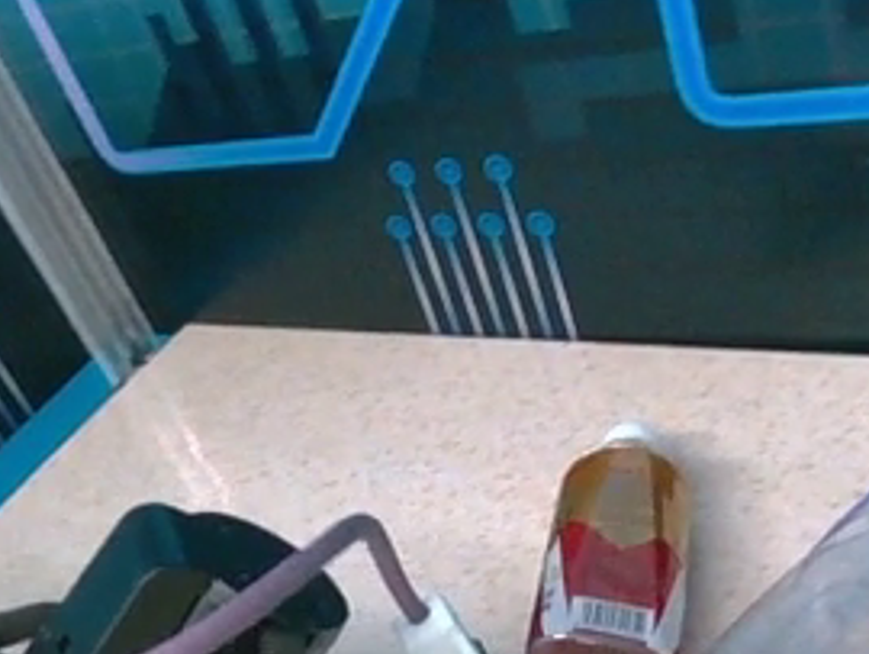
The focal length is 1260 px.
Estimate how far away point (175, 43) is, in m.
0.831
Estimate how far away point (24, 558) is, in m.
0.849
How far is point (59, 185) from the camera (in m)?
0.982
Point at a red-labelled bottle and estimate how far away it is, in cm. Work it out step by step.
Pixel: (609, 620)
Opposite edges: (541, 582), (682, 593)
Span in pixels = sqrt((682 - 541)**2 + (593 - 582)**2) = 141 px
Physical span ~ 6.1 cm
Depth = focal length * physical span / span in pixels = 1260 * 6.1 / 141 = 54.5 cm
